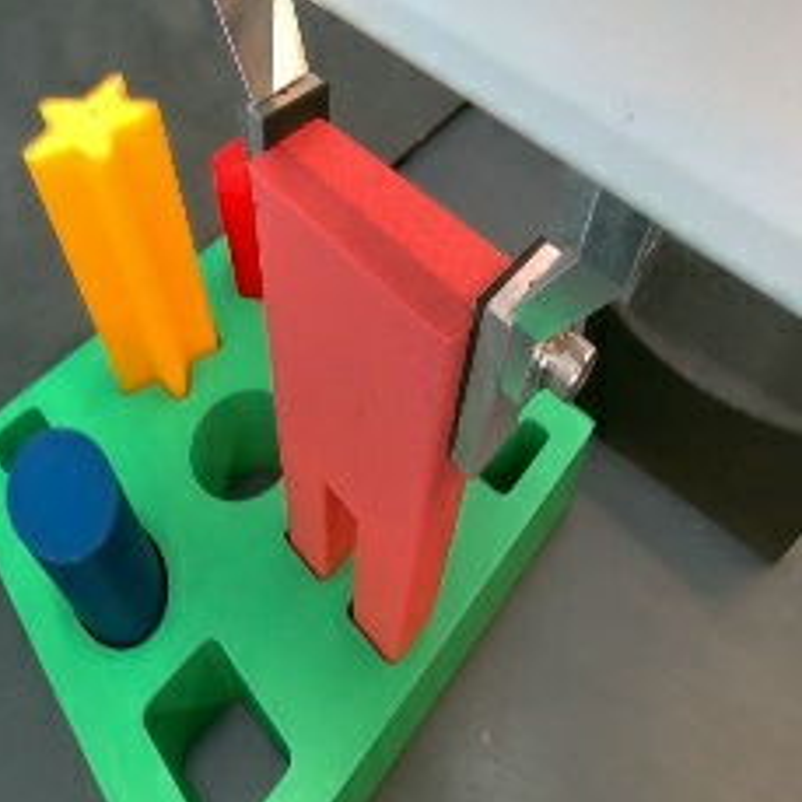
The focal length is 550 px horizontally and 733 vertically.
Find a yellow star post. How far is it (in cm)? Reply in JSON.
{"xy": [103, 169], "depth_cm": 20.9}
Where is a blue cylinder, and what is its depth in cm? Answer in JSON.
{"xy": [68, 506], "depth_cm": 19.3}
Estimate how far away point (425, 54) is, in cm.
7.7
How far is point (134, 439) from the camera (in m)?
0.273
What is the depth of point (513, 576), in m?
0.265
